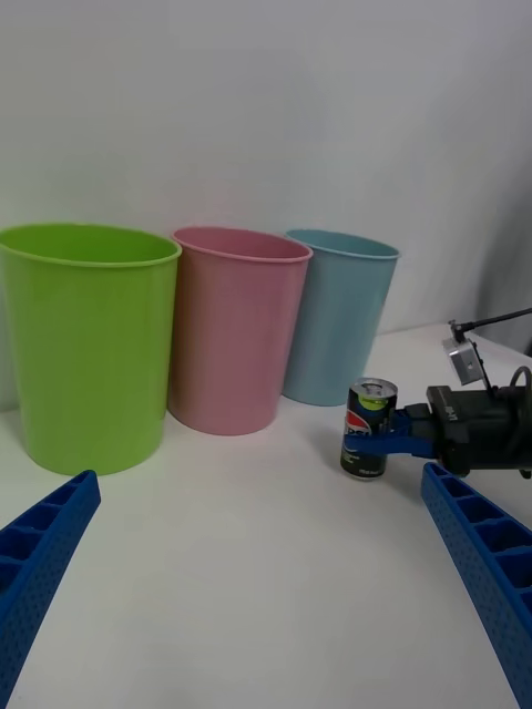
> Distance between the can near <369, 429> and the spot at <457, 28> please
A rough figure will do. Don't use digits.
Sixty-eight centimetres
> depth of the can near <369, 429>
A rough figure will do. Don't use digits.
Forty-four centimetres
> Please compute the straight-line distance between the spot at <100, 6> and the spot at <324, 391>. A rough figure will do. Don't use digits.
Fifty centimetres
